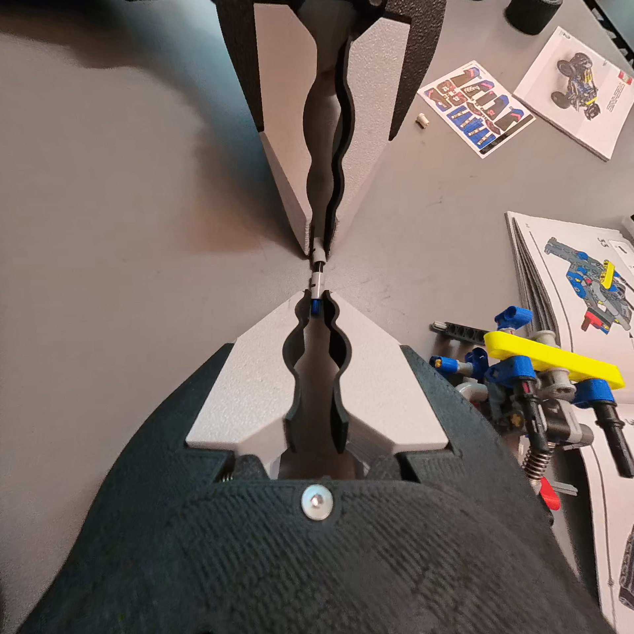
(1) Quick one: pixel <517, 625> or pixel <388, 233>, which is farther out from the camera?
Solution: Pixel <388, 233> is deeper.
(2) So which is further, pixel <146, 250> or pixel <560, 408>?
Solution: Pixel <146, 250> is further away.
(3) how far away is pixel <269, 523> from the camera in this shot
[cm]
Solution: 4.7 centimeters.
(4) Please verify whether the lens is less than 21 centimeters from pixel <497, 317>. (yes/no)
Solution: yes
